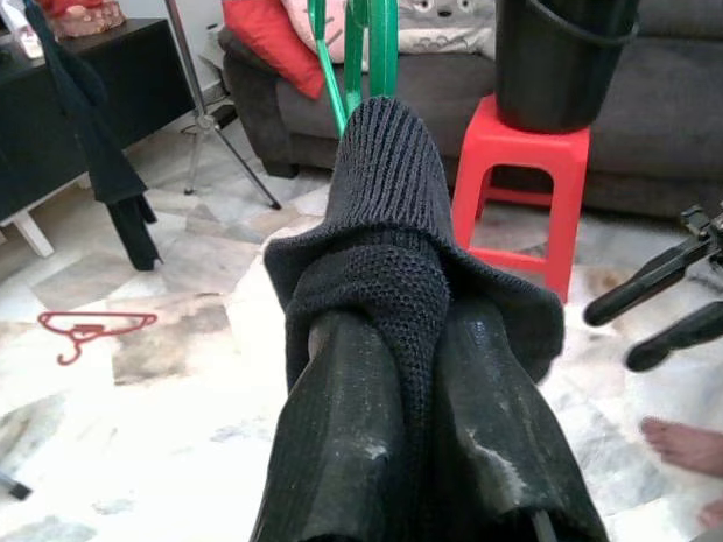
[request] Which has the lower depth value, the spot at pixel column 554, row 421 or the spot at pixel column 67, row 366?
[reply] The spot at pixel column 554, row 421 is the nearer one.
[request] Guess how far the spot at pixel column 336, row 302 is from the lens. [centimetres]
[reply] Approximately 8.0 cm.
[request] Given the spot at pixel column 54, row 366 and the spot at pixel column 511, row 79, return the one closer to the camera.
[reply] The spot at pixel column 511, row 79 sits closer.
